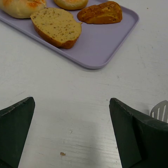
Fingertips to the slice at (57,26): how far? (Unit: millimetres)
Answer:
Measured from the fingertips, the slice at (57,26) is 177 mm away.
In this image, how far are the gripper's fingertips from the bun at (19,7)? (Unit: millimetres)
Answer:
Distance from the fingertips to the bun at (19,7): 253 mm.
